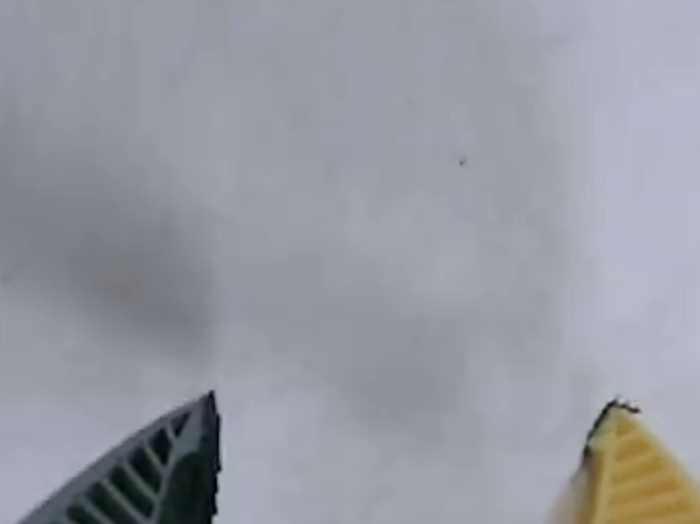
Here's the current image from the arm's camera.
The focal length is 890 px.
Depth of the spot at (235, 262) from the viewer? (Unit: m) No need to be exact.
around 0.12 metres
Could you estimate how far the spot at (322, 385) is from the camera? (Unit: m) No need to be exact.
around 0.13 metres
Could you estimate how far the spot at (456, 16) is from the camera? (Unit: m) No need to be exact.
around 0.12 metres
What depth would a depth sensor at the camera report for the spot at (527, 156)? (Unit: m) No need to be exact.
around 0.13 metres
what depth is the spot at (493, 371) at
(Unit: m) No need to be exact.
around 0.13 metres
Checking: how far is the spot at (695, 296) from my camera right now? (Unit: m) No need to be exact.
around 0.14 metres
